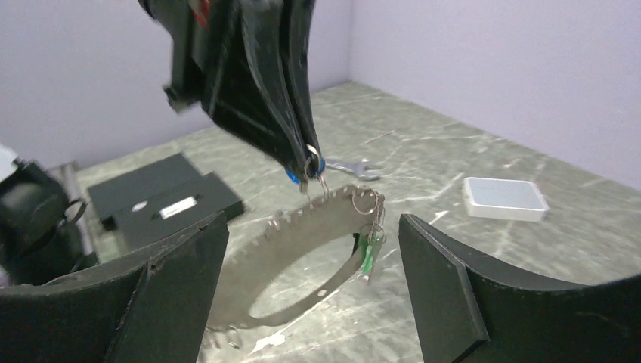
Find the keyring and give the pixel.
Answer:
(264, 249)

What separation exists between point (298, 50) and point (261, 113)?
44 millimetres

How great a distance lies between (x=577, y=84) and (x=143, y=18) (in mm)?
749

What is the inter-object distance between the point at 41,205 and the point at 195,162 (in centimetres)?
28.9

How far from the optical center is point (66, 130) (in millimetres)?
583

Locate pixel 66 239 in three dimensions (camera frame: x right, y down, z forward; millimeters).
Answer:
(-316, 72, 393)

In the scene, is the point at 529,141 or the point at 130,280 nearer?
the point at 130,280

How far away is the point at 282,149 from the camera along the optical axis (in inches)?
8.58

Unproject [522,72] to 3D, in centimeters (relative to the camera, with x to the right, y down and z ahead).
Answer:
(35.6, -19.5, 58.9)

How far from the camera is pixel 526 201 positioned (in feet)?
1.54

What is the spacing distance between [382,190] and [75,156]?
57.2 centimetres

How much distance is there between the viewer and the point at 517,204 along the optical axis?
1.528ft

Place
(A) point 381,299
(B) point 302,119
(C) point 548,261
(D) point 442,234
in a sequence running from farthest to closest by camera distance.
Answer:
(C) point 548,261 → (A) point 381,299 → (B) point 302,119 → (D) point 442,234

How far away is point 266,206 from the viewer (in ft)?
1.68

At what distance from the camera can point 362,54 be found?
0.89 metres

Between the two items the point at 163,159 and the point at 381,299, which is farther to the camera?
the point at 163,159

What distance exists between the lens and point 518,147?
632 mm

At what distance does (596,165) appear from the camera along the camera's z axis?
0.55 meters
